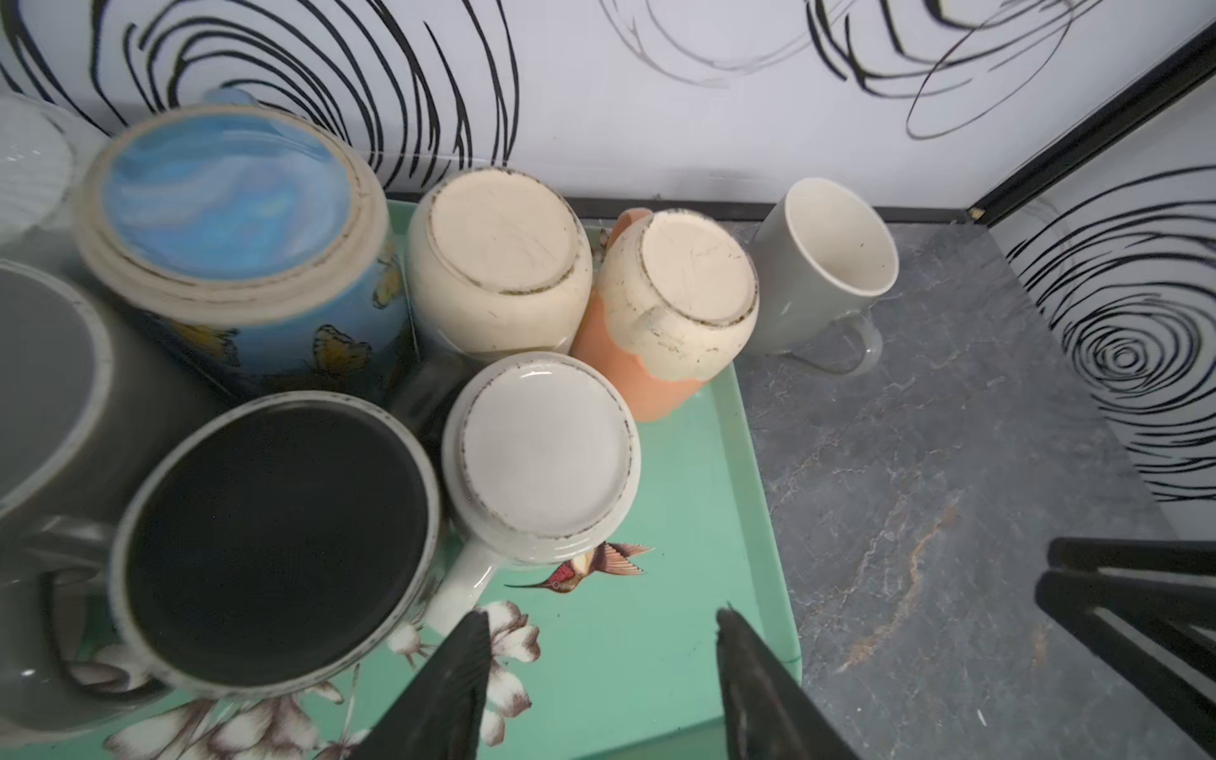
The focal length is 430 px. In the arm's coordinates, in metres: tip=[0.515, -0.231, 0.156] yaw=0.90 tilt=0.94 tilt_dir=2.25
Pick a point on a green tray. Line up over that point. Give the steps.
Green tray: at (658, 658)
Where the gripper would land: (523, 611)
Gap right in the image ~ 0.074 m
Gap up in the image ~ -0.023 m
Image right, in the arm's axes = (cos(yaw), sin(yaw)) = (cos(0.90), sin(0.90)) = (0.622, 0.783)
Image up, in the arm's axes = (-sin(yaw), cos(yaw)) = (-0.783, 0.622)
Move = gap right * image right + gap up * image up = 0.074 * (0.622, 0.783) + (-0.023) * (-0.783, 0.622) = (0.064, 0.044) m
Goal = tip + move = (0.515, -0.231) + (0.064, 0.044) = (0.579, -0.187) m
Distance to move = sqrt(0.064**2 + 0.044**2) = 0.078 m
Lined up to begin with (within 0.02 m)? 0.078 >= 0.02, so no
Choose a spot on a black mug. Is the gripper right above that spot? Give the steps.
Black mug: at (276, 539)
Where the gripper would land: (523, 611)
Gap right in the image ~ -0.085 m
Gap up in the image ~ 0.020 m
Image right, in the arm's axes = (cos(yaw), sin(yaw)) = (cos(0.90), sin(0.90)) = (0.622, 0.783)
Image up, in the arm's axes = (-sin(yaw), cos(yaw)) = (-0.783, 0.622)
Move = gap right * image right + gap up * image up = -0.085 * (0.622, 0.783) + 0.020 * (-0.783, 0.622) = (-0.069, -0.054) m
Goal = tip + move = (0.515, -0.231) + (-0.069, -0.054) = (0.446, -0.285) m
Distance to move = sqrt((-0.069)**2 + (-0.054)**2) = 0.088 m
Lined up (within 0.02 m)? 0.088 >= 0.02, so no
